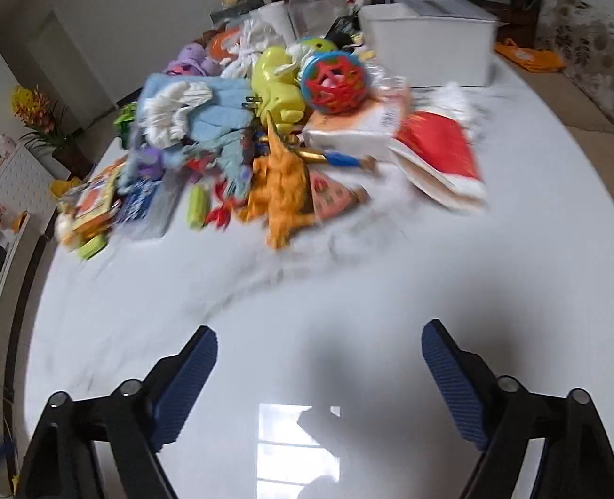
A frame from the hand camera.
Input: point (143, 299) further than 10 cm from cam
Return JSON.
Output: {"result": true}
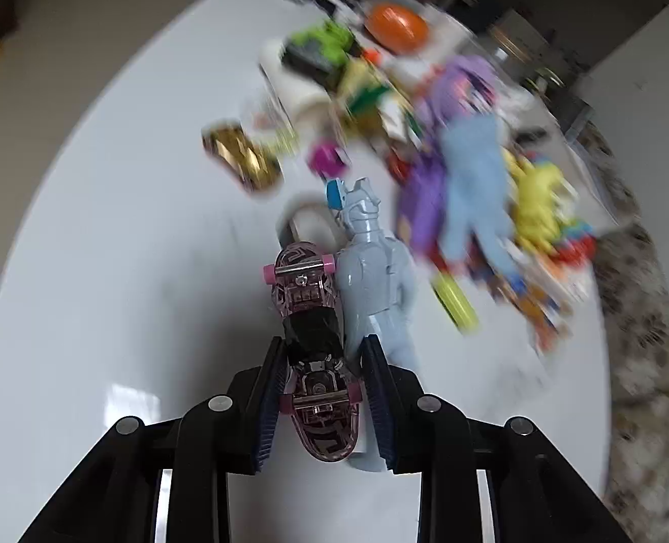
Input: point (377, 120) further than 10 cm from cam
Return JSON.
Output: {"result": true}
